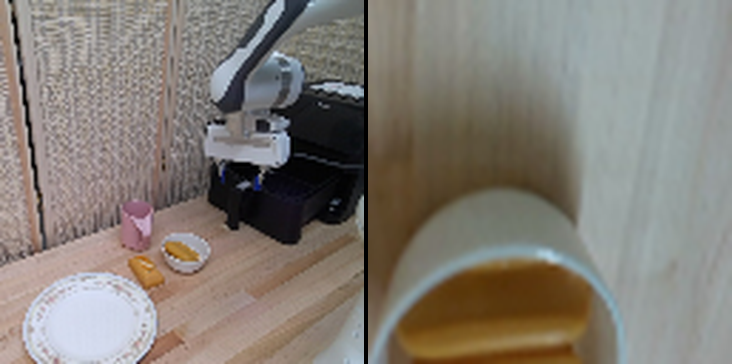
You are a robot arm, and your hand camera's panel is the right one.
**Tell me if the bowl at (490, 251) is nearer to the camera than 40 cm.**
Yes

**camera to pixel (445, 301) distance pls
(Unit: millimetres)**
268 mm

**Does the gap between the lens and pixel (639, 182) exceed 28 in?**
No

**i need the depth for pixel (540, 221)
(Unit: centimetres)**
26 cm

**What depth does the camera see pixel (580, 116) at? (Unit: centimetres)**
27 cm

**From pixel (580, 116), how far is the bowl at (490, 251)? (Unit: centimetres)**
6 cm

